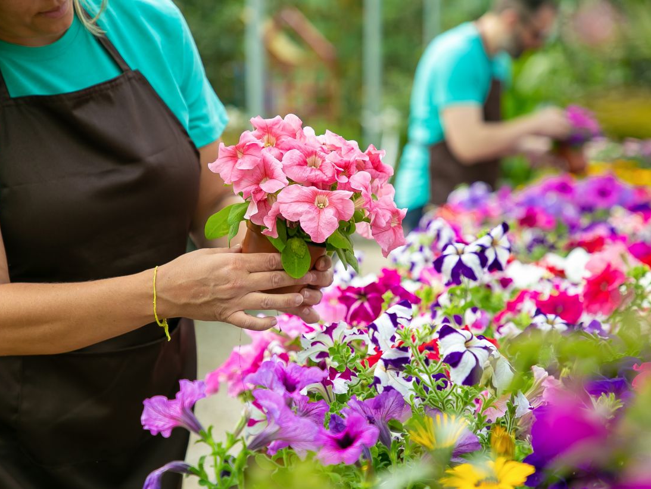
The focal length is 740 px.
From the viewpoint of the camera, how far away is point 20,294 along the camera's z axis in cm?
109

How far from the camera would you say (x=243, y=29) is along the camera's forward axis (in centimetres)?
757

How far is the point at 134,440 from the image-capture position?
4.62 ft

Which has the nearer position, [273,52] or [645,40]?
[645,40]

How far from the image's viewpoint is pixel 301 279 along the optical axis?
1.08 meters

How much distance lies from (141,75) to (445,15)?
724 centimetres

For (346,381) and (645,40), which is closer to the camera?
(346,381)

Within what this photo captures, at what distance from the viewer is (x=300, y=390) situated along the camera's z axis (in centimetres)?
97

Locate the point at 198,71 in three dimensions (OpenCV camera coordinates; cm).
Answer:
(-25, -34, 147)

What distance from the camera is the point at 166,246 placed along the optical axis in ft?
4.53

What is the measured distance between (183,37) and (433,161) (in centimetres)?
185

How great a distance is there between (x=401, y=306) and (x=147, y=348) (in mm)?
536

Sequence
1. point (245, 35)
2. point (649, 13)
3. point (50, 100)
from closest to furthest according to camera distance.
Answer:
1. point (50, 100)
2. point (649, 13)
3. point (245, 35)

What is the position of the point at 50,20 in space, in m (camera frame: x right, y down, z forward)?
(-0.45, -0.37, 1.21)

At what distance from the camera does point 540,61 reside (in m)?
6.70

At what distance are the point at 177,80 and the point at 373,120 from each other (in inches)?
249

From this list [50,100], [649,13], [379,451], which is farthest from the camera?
[649,13]

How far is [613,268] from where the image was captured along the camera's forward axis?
5.07 feet

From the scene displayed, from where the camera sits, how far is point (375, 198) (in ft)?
3.41

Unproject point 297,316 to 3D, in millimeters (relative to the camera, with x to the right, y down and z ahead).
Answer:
(-48, 124, 1275)

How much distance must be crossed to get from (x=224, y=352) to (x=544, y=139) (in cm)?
173

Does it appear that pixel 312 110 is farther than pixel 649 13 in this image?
Yes

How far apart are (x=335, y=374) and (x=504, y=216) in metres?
1.65
